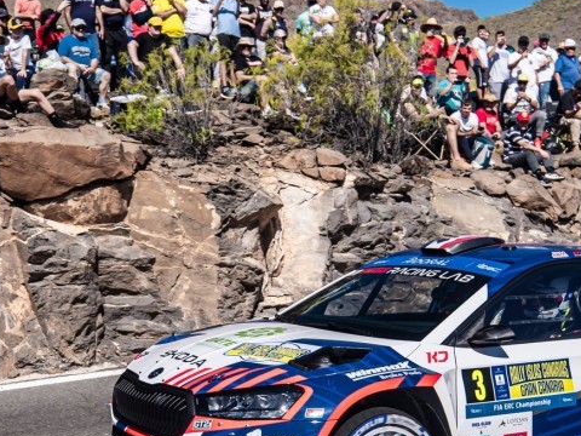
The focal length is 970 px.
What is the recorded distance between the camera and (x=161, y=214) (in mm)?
12144

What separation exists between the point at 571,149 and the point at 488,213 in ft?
14.3

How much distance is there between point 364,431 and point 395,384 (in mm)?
321

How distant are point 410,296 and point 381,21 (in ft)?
32.4

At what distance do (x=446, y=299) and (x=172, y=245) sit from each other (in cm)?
651

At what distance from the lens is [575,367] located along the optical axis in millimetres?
5825

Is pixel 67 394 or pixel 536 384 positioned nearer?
pixel 536 384

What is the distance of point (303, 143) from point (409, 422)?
31.6 ft

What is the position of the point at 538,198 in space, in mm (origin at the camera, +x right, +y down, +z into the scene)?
(3911, -317, 15164)

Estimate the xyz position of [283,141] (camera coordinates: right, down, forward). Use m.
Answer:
(-0.09, -1.14, 14.50)

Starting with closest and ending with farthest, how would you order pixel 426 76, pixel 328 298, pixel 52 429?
pixel 328 298 → pixel 52 429 → pixel 426 76

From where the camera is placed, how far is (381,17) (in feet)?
51.0

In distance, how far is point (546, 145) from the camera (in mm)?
17279

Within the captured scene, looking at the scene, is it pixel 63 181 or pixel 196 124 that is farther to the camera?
pixel 196 124

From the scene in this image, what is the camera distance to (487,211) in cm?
1445

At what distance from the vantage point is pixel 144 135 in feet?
44.6

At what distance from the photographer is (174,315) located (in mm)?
11640

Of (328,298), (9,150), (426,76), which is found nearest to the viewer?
(328,298)

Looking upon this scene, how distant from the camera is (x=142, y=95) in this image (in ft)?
45.5

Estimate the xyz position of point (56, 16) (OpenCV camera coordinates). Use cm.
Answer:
(-373, -322, 1583)

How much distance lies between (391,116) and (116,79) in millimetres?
4610

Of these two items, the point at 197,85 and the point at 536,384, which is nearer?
the point at 536,384

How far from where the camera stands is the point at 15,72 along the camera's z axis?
43.8ft
